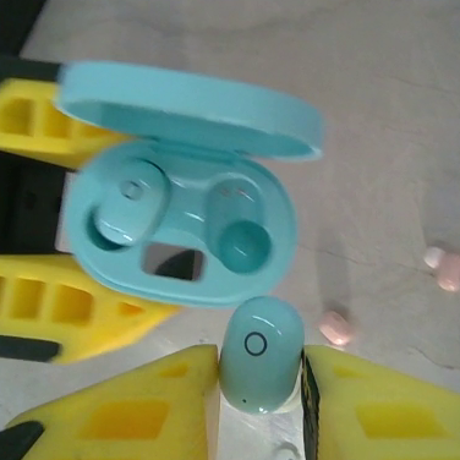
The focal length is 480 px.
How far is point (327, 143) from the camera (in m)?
0.32
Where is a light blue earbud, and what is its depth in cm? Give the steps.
Position in the image: (264, 334)
Opposite edges: (248, 411), (274, 297)
Span in pixels = sqrt((274 - 248)^2 + (411 - 297)^2) = 117 px
Actual span ≈ 2.1 cm
Distance from the camera = focal length * actual span / span in pixels = 480 * 2.1 / 117 = 8.6 cm
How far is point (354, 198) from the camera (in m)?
0.31
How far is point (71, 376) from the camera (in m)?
0.37
